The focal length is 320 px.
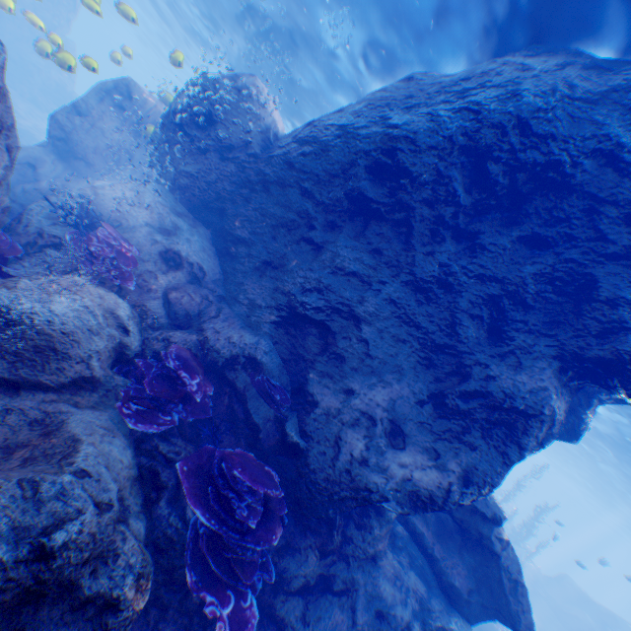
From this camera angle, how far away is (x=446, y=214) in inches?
253

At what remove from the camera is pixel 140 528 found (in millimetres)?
3824

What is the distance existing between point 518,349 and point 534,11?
6732mm

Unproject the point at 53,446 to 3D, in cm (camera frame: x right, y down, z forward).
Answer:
(-295, 147, 356)

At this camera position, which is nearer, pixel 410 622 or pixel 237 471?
pixel 237 471

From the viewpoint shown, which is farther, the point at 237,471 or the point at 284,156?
the point at 284,156

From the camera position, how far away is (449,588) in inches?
261

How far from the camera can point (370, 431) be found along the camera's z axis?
18.5 ft

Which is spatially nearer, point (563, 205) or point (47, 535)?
point (47, 535)

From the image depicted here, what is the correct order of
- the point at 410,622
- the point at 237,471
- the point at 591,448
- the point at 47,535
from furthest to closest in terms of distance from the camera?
the point at 591,448
the point at 410,622
the point at 237,471
the point at 47,535

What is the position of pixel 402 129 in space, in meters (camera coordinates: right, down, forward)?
(1.70, -3.63, 6.16)

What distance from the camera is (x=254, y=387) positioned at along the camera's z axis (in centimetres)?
584

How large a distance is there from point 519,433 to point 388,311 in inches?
123

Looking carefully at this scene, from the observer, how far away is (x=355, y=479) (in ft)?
16.6

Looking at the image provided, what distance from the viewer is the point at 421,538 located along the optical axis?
7.10 metres

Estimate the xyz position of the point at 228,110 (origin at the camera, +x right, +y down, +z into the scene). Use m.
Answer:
(-2.17, -5.08, 7.84)

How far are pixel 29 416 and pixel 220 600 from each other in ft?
10.6

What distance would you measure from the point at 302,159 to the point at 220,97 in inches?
116

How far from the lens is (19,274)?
5.10m

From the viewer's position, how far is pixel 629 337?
16.8ft

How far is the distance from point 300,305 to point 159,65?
60.2m

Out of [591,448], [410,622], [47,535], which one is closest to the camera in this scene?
[47,535]

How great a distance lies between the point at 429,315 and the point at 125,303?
224 inches
